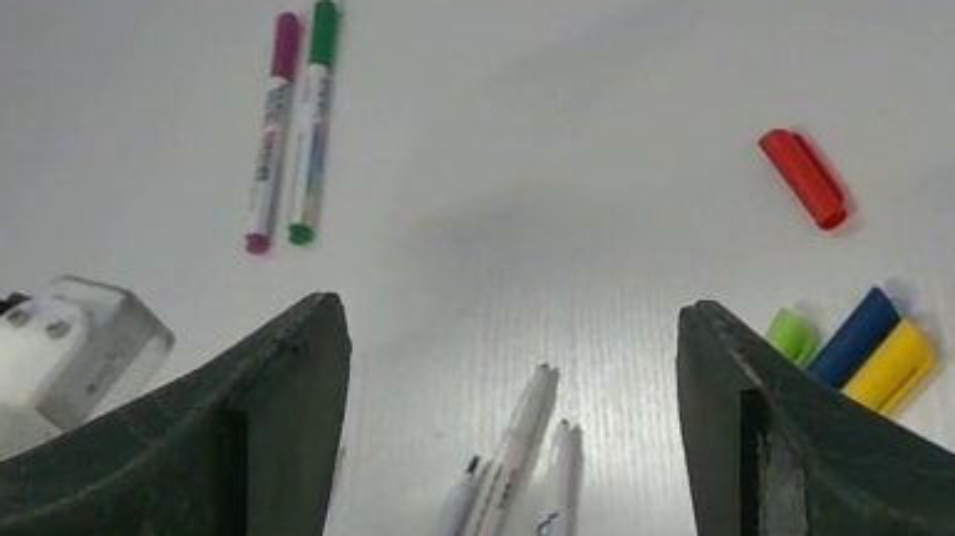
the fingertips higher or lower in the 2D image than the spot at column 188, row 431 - higher
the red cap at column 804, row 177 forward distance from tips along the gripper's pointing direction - 13.8 cm
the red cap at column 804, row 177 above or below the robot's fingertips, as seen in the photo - above
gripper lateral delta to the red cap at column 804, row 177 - 9.1 cm right
